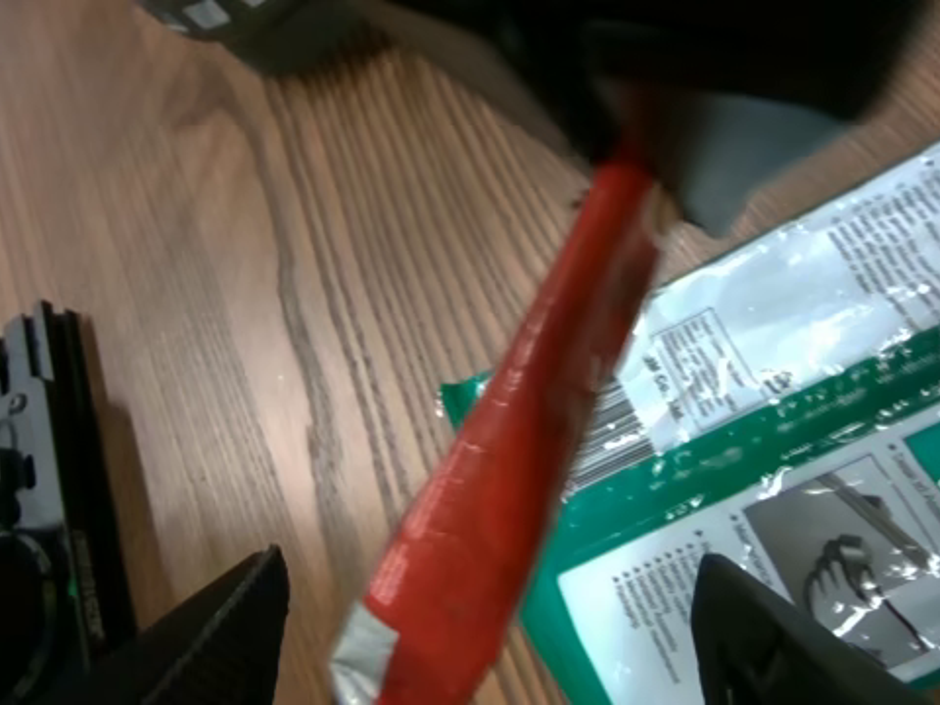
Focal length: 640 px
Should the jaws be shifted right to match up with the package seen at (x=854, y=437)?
yes

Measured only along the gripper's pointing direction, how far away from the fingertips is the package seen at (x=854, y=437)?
roughly 0.081 metres

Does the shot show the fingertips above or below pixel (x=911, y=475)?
below

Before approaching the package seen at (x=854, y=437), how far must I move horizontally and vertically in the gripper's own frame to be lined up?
right by 0.103 metres, then down by 0.025 metres

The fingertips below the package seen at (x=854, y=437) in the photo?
yes

